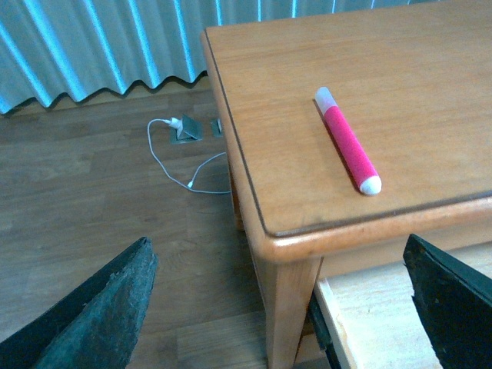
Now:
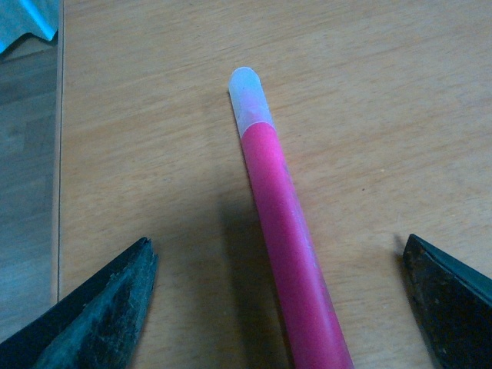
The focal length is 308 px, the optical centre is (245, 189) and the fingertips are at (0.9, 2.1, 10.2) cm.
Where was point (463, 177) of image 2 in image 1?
[427, 136]
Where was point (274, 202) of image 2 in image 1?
[342, 130]
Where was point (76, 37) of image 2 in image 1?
[226, 72]
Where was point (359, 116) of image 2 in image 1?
[378, 113]
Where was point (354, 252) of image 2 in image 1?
[377, 155]
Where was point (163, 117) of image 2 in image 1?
[281, 106]
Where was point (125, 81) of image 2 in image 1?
[258, 92]
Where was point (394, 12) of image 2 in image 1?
[396, 75]
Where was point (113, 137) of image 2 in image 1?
[257, 112]
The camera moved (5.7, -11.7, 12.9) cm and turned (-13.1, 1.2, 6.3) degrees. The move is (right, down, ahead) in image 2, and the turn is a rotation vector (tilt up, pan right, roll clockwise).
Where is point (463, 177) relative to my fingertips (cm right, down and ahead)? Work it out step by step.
Match in image 1: (427, 136)
Lens distortion: small
With the camera's turn undone = (427, 136) rotated by (13.1, -1.2, -6.3) degrees = (421, 39)
Shift in y = 39 - 177 = -138 px
Pixels from centre = 39 - 189 = -150 px
Depth = (focal length * move down - pixels from centre * move ahead) / shift = (308 * (-11.7) - (-150) * 12.9) / (-138) = (-3603.6 - (-1935)) / (-138) = -1668.6 / (-138) = 12.1 cm
Right of the camera = (x - centre x) * depth / focal length = (463 - 245) * 12.1 / 308 = 8.6 cm
Down from the camera = (y - centre y) * depth / focal length = (177 - 189) * 12.1 / 308 = -0.5 cm
From the fingertips = (right, down, depth) - fingertips = (8.6, -0.5, 12.1) - (0.9, 2.1, 10.2) = (7.7, -2.6, 1.9) cm
If I closed now, would that point be between the fingertips? no
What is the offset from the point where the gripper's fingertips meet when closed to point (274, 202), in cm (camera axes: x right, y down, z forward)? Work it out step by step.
Match in image 1: (342, 130)
Lens distortion: small
With the camera's turn undone = (342, 130) rotated by (13.1, -1.2, -6.3) degrees = (331, 42)
Shift in y = 42 - 202 = -160 px
Pixels from centre = 42 - 189 = -147 px
Depth = (focal length * move down - pixels from centre * move ahead) / shift = (308 * (-11.7) - (-147) * 12.9) / (-160) = (-3603.6 - (-1896.3)) / (-160) = -1707.3 / (-160) = 10.7 cm
Right of the camera = (x - centre x) * depth / focal length = (274 - 245) * 10.7 / 308 = 1.0 cm
Down from the camera = (y - centre y) * depth / focal length = (202 - 189) * 10.7 / 308 = 0.5 cm
From the fingertips = (right, down, depth) - fingertips = (1.0, 0.5, 10.7) - (0.9, 2.1, 10.2) = (0.1, -1.6, 0.5) cm
If I closed now, would that point be between the fingertips? maybe
